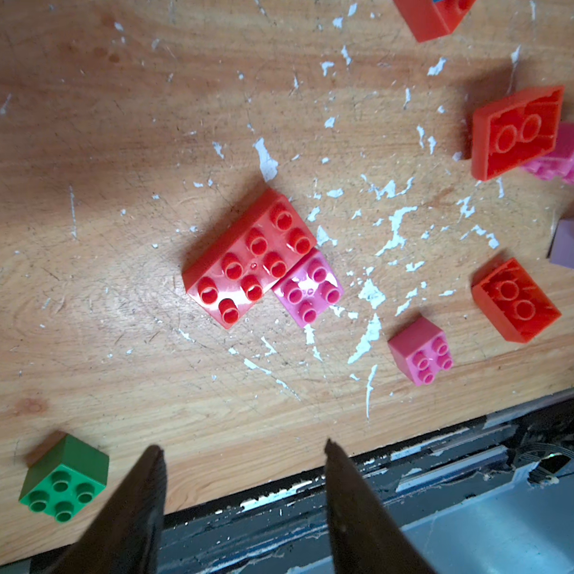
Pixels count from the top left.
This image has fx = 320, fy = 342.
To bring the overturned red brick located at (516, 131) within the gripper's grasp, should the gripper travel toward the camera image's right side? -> yes
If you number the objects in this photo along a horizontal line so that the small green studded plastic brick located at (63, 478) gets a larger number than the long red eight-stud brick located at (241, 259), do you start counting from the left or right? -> right
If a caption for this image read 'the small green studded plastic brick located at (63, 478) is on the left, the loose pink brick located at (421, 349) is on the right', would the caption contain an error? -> no
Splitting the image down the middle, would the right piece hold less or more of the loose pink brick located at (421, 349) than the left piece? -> more
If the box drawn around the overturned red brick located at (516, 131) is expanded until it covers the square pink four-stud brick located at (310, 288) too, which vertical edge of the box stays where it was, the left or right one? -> right
